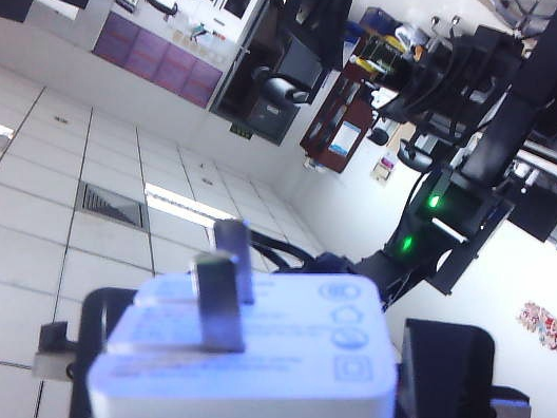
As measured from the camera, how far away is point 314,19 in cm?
176.5

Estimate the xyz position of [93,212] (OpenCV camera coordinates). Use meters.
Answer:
(-1.382, 0.027, 3.701)

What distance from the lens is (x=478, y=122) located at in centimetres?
272.1

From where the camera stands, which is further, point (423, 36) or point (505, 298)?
point (423, 36)

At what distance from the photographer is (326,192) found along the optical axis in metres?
5.89

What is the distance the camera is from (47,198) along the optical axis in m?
3.56

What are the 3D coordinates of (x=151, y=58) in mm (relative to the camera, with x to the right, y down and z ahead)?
(-1533, -1820, 5917)

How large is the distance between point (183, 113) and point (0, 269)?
3.89m

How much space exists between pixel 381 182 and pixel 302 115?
1.93m

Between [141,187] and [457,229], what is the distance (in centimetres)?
433.7

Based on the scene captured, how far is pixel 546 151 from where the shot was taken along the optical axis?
10.573ft

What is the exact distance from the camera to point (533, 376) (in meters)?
3.02

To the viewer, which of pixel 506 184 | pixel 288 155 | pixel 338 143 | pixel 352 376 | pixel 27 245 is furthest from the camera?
pixel 288 155

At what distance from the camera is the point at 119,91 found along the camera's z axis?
5971mm

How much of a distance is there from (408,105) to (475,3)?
77.8 centimetres

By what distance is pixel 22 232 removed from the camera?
3029 millimetres

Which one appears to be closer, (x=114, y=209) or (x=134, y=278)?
(x=134, y=278)
